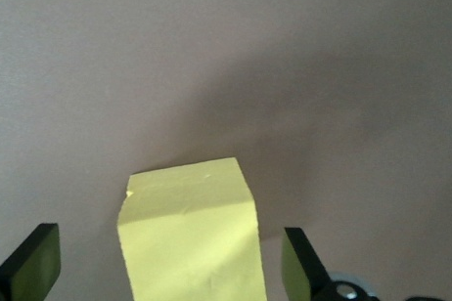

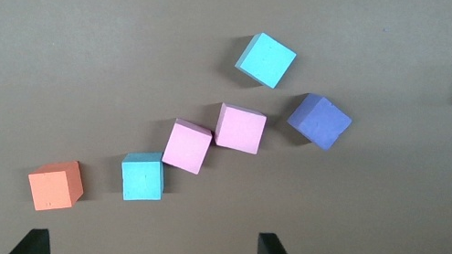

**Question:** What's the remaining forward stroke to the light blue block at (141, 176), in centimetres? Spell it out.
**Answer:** thirty-eight centimetres

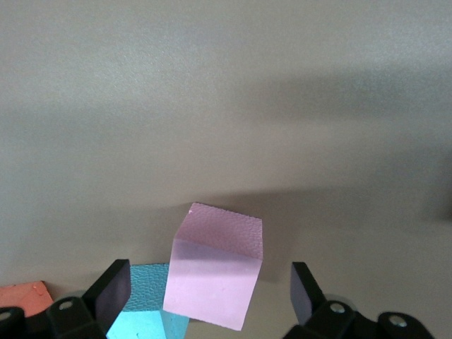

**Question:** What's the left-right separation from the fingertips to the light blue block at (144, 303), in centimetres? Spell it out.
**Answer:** left: five centimetres

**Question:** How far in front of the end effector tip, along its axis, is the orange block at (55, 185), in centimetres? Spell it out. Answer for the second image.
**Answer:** thirty-eight centimetres

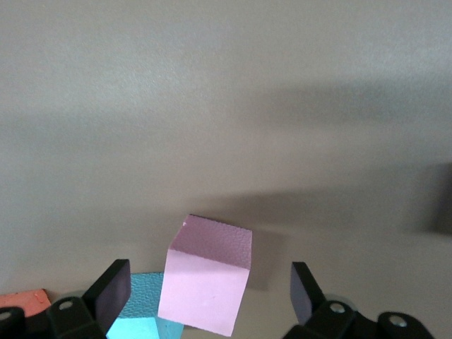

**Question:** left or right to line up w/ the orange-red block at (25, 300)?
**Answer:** left

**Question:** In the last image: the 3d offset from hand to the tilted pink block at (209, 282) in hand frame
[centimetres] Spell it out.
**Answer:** left: zero centimetres, down: two centimetres, forward: three centimetres

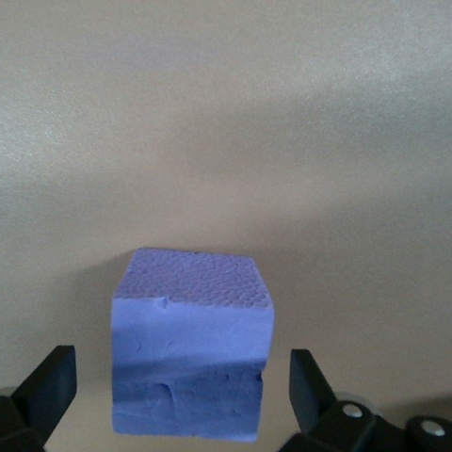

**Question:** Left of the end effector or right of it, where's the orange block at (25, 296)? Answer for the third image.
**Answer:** left

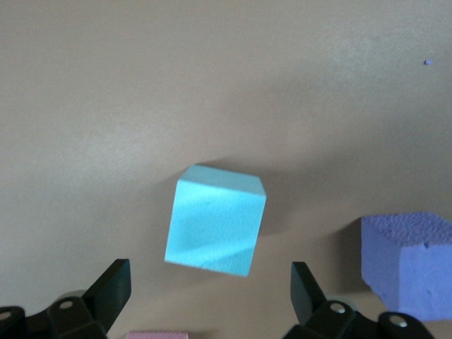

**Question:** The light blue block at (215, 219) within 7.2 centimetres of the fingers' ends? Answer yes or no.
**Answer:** yes

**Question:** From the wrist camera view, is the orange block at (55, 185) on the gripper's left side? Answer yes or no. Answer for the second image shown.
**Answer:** yes

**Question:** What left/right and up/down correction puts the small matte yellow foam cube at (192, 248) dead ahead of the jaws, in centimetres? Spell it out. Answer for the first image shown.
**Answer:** right: one centimetre, down: zero centimetres

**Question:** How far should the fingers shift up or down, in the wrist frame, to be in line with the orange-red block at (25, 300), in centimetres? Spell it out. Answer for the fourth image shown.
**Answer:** down: eight centimetres

